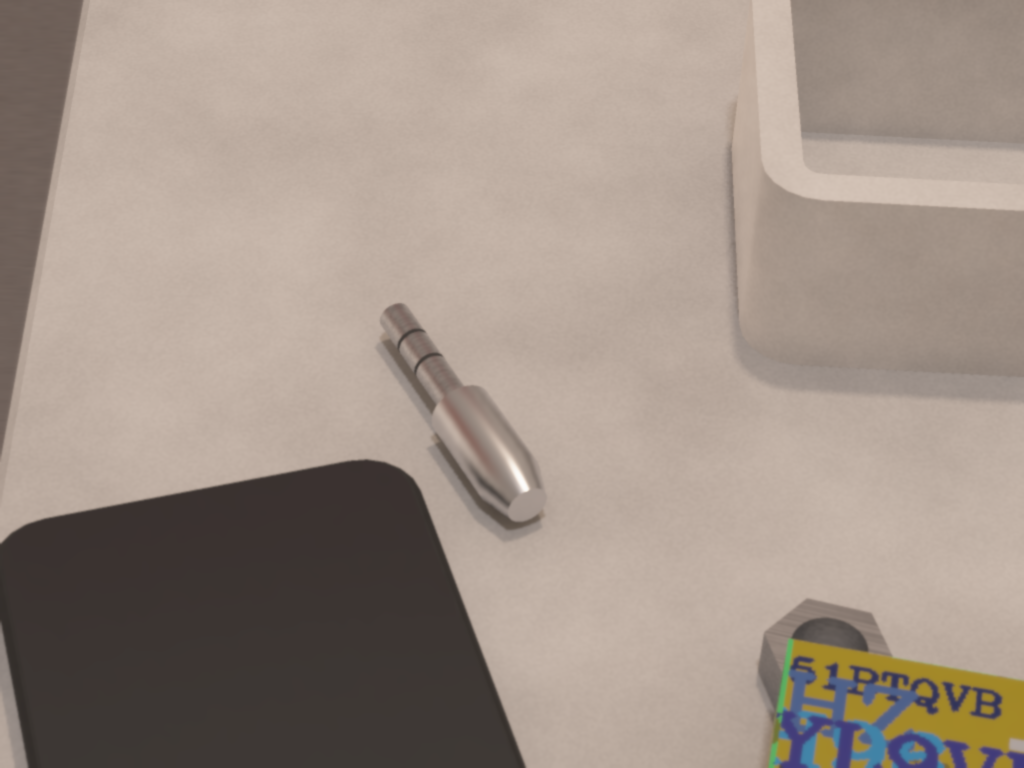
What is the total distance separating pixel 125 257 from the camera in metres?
0.465

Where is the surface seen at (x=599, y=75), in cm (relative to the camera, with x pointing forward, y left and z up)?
(51.6, -2.0, 6.9)

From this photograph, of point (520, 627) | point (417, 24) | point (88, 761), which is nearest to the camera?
point (88, 761)

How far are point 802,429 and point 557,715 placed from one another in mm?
84

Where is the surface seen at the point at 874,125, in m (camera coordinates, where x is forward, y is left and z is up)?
(0.496, -0.078, 0.056)

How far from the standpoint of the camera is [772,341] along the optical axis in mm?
446

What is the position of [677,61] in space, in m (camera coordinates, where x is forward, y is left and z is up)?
(0.521, -0.037, 0.073)

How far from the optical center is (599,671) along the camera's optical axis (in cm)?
39.0

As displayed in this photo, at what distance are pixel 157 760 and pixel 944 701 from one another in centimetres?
12.3

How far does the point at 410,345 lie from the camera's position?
1.430ft

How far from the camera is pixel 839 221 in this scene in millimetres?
423

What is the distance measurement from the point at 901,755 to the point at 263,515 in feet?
0.397

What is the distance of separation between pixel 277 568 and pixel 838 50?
0.173m

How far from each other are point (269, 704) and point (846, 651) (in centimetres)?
9.3

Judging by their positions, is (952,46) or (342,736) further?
(952,46)

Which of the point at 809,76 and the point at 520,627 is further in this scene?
the point at 809,76

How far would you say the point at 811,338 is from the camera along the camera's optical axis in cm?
44.3

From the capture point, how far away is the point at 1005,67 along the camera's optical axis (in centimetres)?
48.4

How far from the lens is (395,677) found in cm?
37.7

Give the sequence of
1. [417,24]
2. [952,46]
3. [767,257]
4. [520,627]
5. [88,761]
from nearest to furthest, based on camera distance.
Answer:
[88,761]
[520,627]
[767,257]
[952,46]
[417,24]

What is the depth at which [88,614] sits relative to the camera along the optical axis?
15.16 inches

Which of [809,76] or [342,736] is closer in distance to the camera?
[342,736]

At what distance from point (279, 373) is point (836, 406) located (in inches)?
4.20
